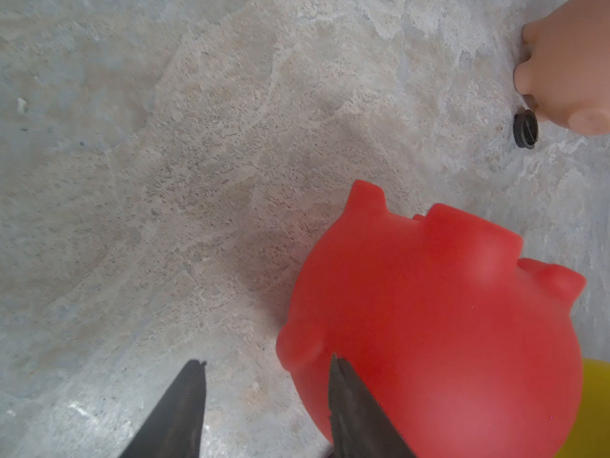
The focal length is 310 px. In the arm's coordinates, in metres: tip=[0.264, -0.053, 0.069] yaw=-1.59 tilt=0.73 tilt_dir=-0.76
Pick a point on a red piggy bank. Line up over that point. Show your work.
Red piggy bank: at (418, 297)
Where the gripper would land: (205, 314)
Gap right in the image ≈ 0.043 m
Gap up in the image ≈ 0.019 m
Image right, in the arm's axes = (cos(yaw), sin(yaw)) = (cos(-1.59), sin(-1.59)) = (-0.019, -1.000)
Image up, in the arm's axes = (-sin(yaw), cos(yaw)) = (1.000, -0.019)
Move = gap right × image right + gap up × image up = 0.043 × (-0.019, -1.000) + 0.019 × (1.000, -0.019) = (0.018, -0.043) m
Goal = tip + move = (0.264, -0.053) + (0.018, -0.043) = (0.282, -0.096) m
Distance to move = √(0.018² + (-0.043)²) = 0.047 m
Already lined up (within 0.02 m)? 0.047 ≥ 0.02, so no
